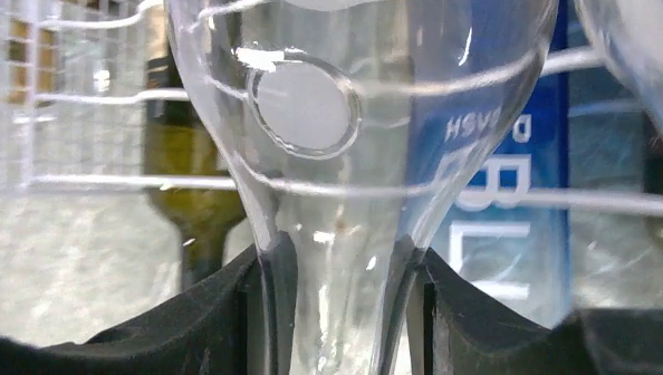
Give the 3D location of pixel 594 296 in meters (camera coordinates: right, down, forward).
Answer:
(0.125, 0.052, 0.221)

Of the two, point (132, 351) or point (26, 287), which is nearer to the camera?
point (132, 351)

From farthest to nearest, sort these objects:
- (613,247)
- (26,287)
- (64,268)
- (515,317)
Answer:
1. (26,287)
2. (64,268)
3. (613,247)
4. (515,317)

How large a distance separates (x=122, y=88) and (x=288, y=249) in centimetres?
22.8

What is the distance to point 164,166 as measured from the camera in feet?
0.941

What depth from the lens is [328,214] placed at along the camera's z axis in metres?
0.116

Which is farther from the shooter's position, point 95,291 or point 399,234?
point 95,291

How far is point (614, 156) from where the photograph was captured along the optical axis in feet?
0.700

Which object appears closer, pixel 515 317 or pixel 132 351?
pixel 132 351

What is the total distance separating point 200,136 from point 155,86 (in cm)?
3.6

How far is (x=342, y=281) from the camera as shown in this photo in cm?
12.1

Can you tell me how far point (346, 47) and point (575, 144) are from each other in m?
0.161

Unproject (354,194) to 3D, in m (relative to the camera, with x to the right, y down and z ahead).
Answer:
(0.006, 0.002, 0.115)

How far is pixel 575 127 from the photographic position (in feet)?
0.724

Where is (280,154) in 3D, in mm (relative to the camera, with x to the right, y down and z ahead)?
(-11, -8, 112)

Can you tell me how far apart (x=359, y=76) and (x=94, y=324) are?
442 mm

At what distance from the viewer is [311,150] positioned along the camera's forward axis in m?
0.111

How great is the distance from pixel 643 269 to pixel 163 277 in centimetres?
34.0

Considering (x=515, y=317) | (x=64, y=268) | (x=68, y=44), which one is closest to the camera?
(x=515, y=317)

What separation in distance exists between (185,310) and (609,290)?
20.5 cm

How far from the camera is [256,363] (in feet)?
0.386

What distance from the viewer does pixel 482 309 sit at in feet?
0.282

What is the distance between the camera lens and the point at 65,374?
0.047 meters
